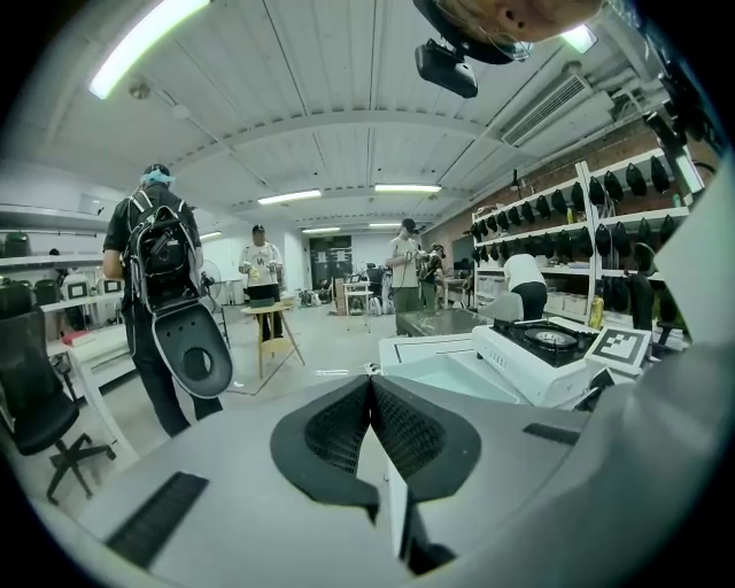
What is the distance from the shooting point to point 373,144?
2195mm

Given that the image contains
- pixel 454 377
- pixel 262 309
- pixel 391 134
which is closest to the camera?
pixel 454 377

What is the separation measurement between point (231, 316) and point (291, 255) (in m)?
2.44

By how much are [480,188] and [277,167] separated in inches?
171.50

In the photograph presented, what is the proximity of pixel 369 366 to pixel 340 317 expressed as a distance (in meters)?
2.31

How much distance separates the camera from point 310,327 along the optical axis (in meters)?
3.41

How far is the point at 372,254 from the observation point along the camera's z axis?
5158 mm

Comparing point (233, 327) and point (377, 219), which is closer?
point (233, 327)

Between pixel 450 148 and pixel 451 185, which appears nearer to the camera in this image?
pixel 450 148

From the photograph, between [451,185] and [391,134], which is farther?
[451,185]

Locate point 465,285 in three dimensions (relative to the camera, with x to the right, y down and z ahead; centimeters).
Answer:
(223.3, -12.1, 366.0)

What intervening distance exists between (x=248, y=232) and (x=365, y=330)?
14.193 ft

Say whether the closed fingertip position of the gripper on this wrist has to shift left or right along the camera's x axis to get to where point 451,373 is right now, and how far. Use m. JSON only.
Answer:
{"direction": "right", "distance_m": 0.181}

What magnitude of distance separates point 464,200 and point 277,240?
5.24 metres

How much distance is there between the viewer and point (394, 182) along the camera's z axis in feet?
11.33

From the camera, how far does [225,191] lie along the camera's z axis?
108.56 inches

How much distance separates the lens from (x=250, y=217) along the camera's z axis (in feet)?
13.62

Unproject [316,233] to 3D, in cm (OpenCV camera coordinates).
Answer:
(-158.8, -176.2, 509.8)

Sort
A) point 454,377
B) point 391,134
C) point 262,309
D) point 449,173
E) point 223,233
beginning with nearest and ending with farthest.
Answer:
point 454,377 < point 262,309 < point 391,134 < point 449,173 < point 223,233

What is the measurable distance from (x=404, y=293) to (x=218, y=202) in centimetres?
470.0

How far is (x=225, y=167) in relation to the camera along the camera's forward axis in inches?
80.33

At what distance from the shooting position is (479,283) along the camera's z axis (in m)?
2.83

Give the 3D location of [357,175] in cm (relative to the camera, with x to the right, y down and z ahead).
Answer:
(-20.4, -232.7, 311.2)

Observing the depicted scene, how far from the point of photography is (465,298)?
3.92 meters

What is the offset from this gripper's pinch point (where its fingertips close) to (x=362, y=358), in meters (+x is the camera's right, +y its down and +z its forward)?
(-0.079, 0.827, 2.036)

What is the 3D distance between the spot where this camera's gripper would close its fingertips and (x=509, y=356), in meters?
0.33

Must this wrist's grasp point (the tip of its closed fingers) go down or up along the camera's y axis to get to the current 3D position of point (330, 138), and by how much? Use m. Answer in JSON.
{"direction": "up", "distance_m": 2.245}
